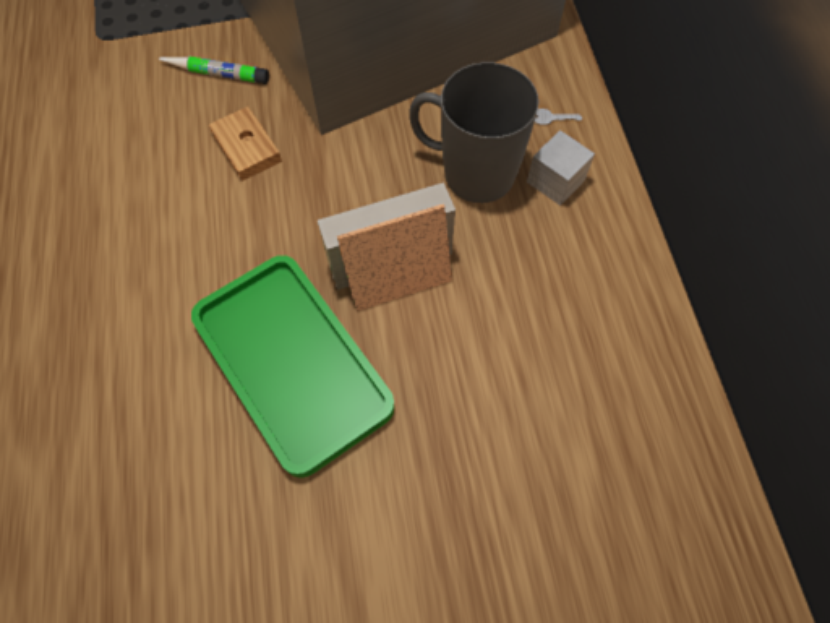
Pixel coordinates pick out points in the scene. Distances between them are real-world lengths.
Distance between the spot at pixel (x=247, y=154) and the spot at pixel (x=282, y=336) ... 21.5 cm
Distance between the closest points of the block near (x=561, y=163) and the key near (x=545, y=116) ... 4.4 cm
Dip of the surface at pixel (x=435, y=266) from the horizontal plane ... 73°
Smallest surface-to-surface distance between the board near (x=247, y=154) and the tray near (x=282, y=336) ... 11.5 cm
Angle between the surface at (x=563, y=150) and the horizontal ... 0°
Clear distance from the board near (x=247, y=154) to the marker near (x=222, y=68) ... 4.4 cm
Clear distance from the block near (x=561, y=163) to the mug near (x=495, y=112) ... 0.9 cm
